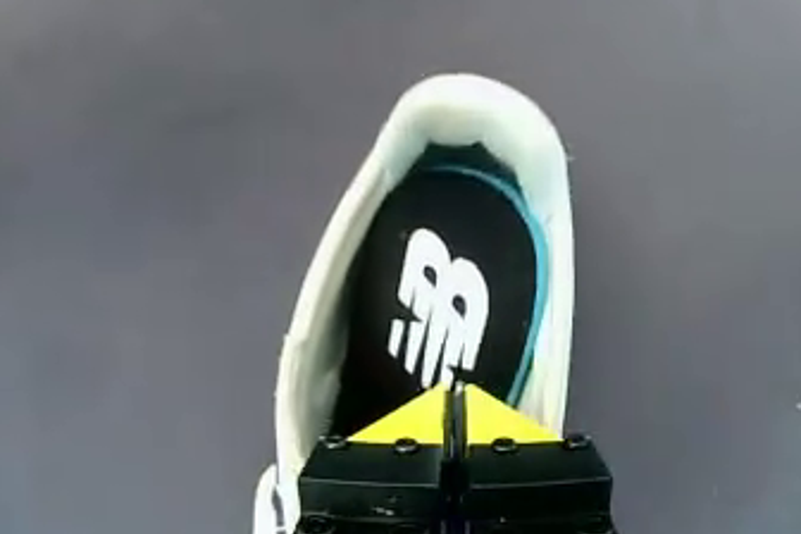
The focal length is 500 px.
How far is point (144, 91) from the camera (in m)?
0.241
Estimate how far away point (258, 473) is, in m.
0.197
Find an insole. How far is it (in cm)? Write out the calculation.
Location: (449, 280)
Endpoints: (350, 283), (540, 307)
Span in the image = √((540 − 350)² + (307 − 283)²) = 192 px
Actual span ≈ 5.4 cm
Depth = focal length × actual span / span in the image = 500 × 5.4 / 192 = 14.1 cm
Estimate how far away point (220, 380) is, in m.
0.207
